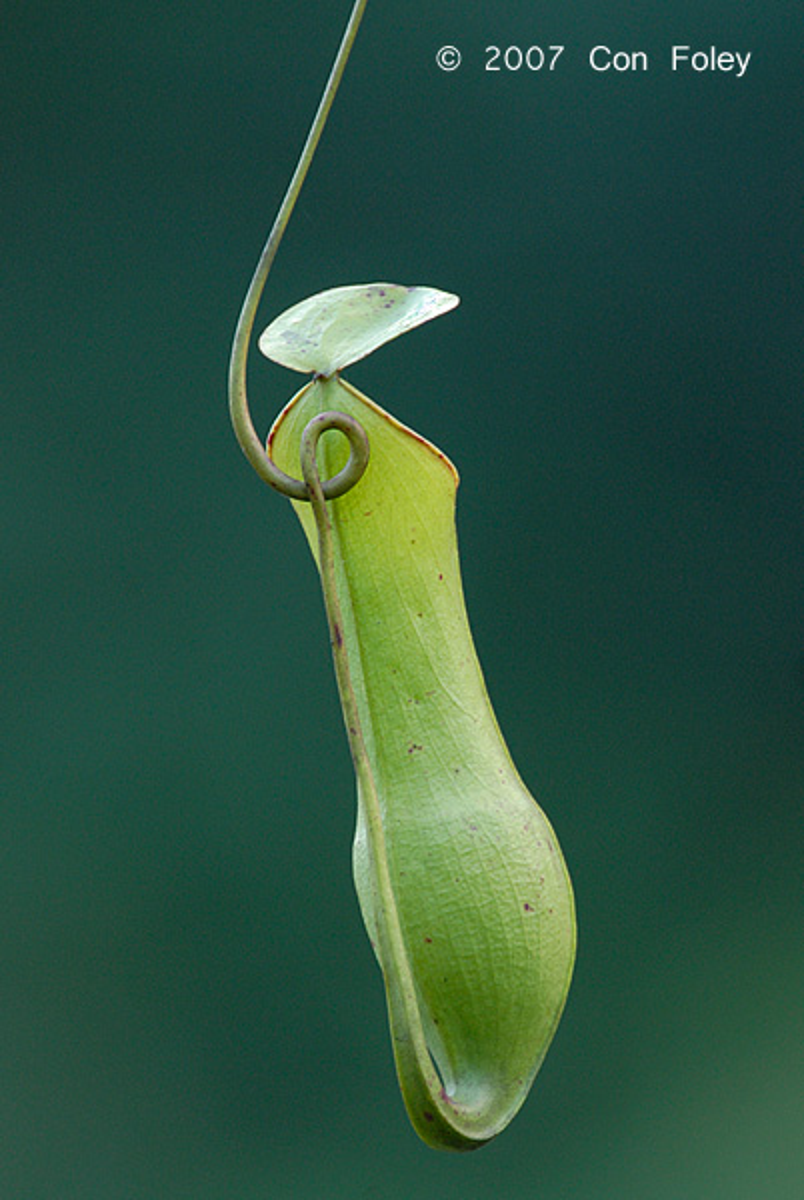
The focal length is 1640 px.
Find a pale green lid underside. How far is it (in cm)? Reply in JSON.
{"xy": [349, 325], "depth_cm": 21.9}
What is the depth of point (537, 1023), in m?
0.23
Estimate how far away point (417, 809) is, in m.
0.22
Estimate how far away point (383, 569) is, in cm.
22.4
